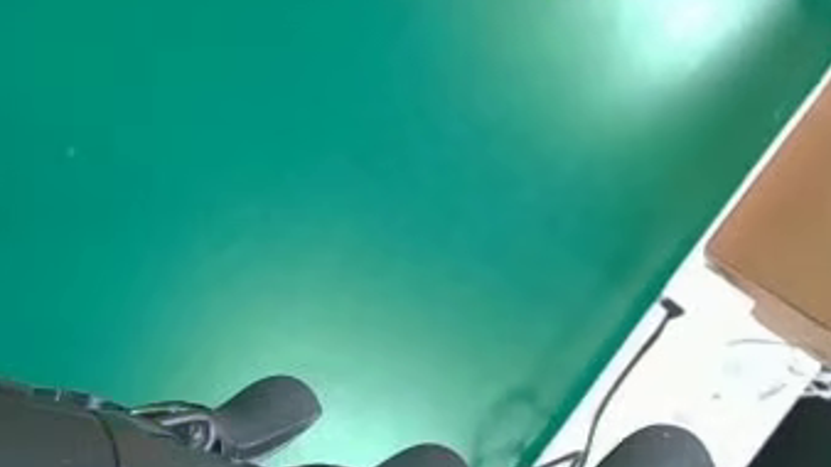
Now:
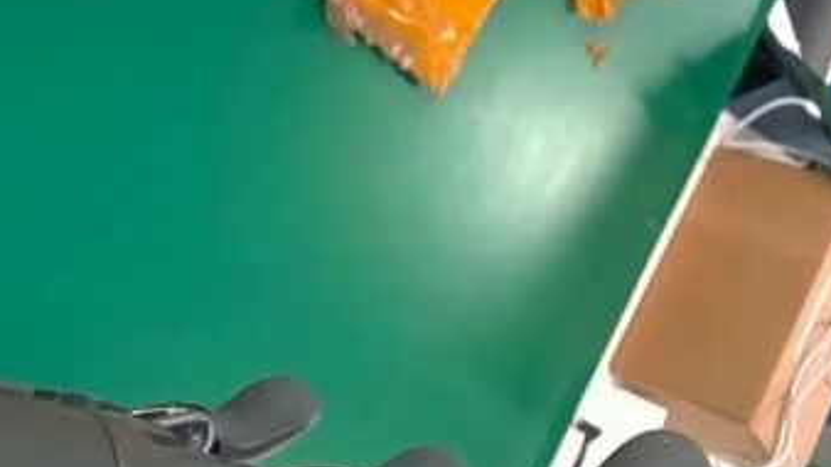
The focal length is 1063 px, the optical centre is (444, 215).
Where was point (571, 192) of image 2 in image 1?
[701, 78]
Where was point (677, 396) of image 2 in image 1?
[767, 290]
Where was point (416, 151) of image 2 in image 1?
[550, 29]
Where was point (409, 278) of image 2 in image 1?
[520, 155]
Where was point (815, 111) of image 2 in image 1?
out of view
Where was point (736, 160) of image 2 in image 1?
out of view
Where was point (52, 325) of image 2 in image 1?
[165, 180]
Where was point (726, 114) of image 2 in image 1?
out of view
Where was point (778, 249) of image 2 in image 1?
out of view
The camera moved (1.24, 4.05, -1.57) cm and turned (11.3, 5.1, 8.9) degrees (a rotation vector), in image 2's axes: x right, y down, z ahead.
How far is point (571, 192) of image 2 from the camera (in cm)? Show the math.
Match in image 1: (701, 78)
Lens distortion: small
Corrected for the turn = (701, 78) rotated by (-11.3, -5.1, -8.9) degrees = (593, 258)
Disparity in y = 258 - 192 = 66 px
Pixels from centre = 258 - 215 = 43 px
Depth = (focal length · move down - pixels from centre · move ahead) / disparity = (1063 · 4.05 - 43 · (-1.57)) / 66 = (4305.15 - (-67.51)) / 66 = 4372.66 / 66 = 66.3 cm
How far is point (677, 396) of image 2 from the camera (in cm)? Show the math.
Match in image 1: (767, 290)
Lens distortion: small
Corrected for the turn = (767, 290) rotated by (-11.3, -5.1, -8.9) degrees = (698, 457)
Disparity in y = 457 - 396 = 61 px
Pixels from centre = 457 - 215 = 242 px
Depth = (focal length · move down - pixels from centre · move ahead) / disparity = (1063 · 4.05 - 242 · (-1.57)) / 61 = (4305.15 - (-379.94)) / 61 = 4685.09 / 61 = 76.8 cm
